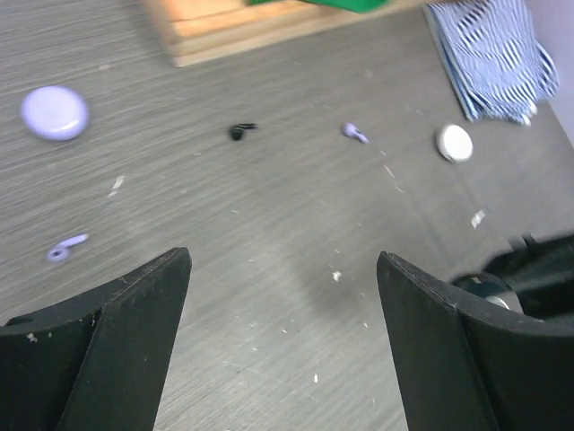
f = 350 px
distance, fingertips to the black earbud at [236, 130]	25.2 centimeters.
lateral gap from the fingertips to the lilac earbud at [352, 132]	Right by 7.9 centimeters.
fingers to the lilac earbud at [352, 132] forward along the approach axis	26.6 centimeters.
